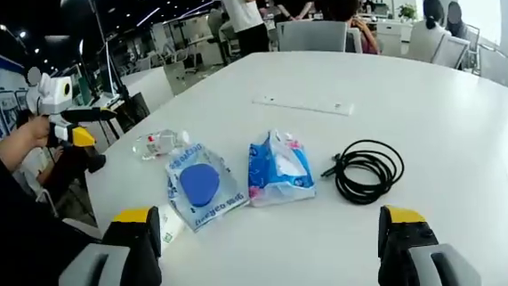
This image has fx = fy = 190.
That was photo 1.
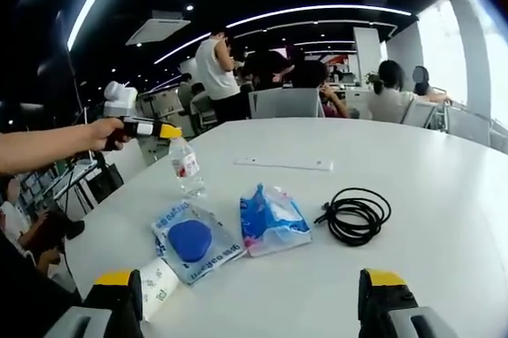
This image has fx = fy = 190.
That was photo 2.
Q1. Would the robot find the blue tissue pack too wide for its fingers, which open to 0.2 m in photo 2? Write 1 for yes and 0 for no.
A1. 0

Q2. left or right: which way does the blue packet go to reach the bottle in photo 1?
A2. left

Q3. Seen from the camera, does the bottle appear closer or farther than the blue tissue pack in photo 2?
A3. farther

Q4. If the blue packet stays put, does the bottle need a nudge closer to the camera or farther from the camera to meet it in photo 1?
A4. closer

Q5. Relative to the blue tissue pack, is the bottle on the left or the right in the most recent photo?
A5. left

